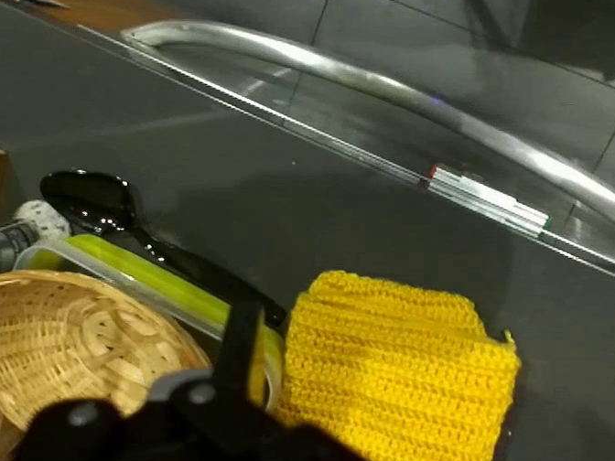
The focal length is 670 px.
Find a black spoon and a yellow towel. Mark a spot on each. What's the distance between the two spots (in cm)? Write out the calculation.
Black spoon: at (91, 197), depth ~ 55.7 cm
Yellow towel: at (400, 377), depth ~ 50.0 cm
Offset in the image plane ~ 28.6 cm
Depth offset = 55.7 - 50.0 = 5.7 cm
Straight-line distance = sqrt(offset in the image plane**2 + depth offset**2) = sqrt(28.6**2 + 5.7**2) = 29.2 cm
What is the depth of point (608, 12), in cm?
119.1
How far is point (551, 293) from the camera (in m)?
0.497
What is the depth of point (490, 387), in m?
0.484
